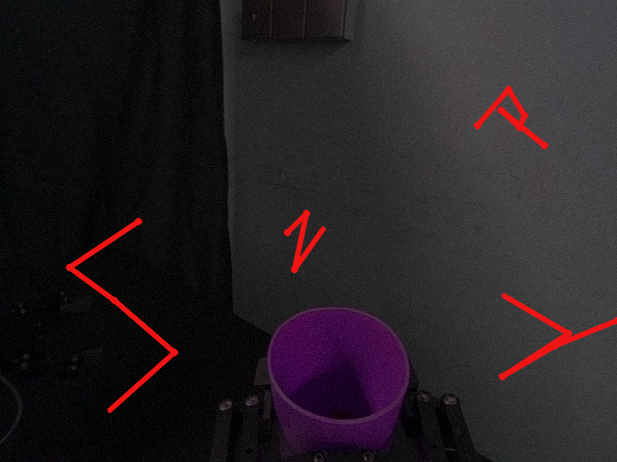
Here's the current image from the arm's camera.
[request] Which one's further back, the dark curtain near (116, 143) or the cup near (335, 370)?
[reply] The dark curtain lies farther out.
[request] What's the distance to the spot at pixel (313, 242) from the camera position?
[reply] It's roughly 89.8 centimetres from the lens.
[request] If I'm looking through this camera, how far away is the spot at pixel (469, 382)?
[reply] Close to 74.7 centimetres.
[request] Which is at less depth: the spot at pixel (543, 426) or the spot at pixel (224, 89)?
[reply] That would be the spot at pixel (543, 426).
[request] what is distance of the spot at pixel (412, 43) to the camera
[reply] Roughly 66.0 centimetres from the viewpoint.
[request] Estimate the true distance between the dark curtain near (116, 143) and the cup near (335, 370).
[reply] My estimate is 84.8 centimetres.
